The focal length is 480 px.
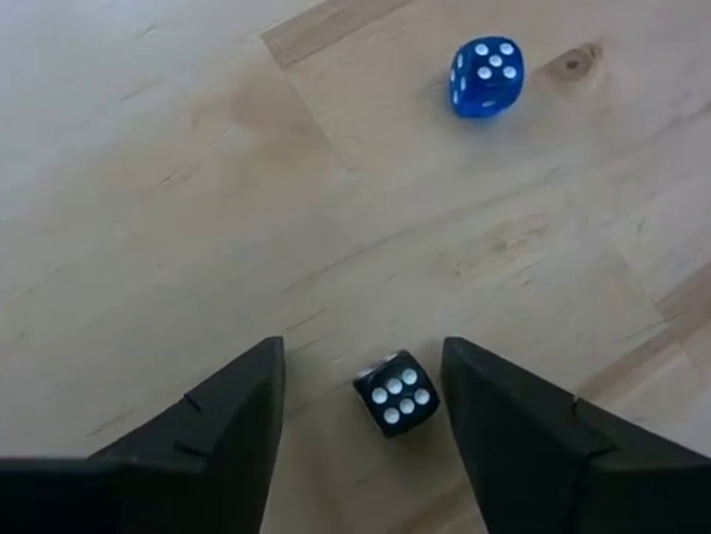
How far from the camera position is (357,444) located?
0.109m

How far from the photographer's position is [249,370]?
0.085 metres

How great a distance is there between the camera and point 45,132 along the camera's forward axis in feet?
0.364

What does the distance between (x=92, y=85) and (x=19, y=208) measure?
35mm

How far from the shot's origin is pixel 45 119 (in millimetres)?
112

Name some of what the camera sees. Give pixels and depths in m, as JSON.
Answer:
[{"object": "small black die", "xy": [397, 393], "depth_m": 0.099}]

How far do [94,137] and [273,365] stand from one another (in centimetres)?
7.3

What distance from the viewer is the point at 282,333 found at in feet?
0.363

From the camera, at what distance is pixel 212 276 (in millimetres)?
111

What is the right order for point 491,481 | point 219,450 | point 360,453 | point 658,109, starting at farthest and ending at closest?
point 658,109, point 360,453, point 491,481, point 219,450

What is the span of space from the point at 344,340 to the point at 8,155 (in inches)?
3.63

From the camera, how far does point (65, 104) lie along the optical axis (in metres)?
0.113

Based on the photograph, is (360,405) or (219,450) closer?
(219,450)

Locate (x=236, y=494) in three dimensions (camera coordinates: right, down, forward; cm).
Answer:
(-1.7, 3.2, 6.6)

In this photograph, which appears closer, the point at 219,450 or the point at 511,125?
the point at 219,450

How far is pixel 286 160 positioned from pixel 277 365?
2.03 inches

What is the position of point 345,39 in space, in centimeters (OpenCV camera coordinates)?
(-0.3, -5.8, 12.3)

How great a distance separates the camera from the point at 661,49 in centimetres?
13.2
